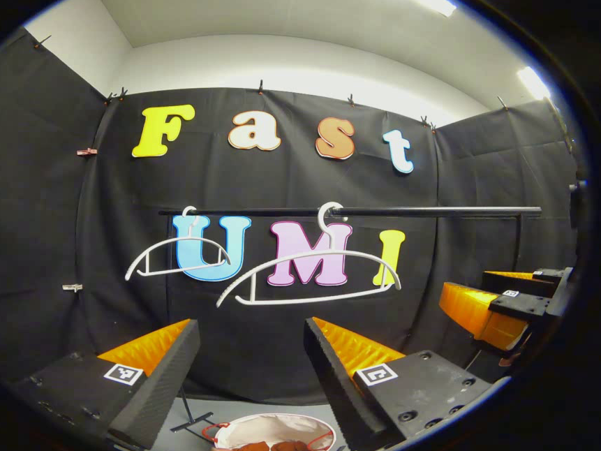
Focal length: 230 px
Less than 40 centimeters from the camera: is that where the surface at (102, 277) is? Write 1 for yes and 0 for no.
0
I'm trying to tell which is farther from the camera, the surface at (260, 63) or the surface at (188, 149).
The surface at (260, 63)
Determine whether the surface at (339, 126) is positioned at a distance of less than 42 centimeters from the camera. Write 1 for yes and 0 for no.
0
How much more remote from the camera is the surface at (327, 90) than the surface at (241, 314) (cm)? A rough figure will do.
24 centimeters
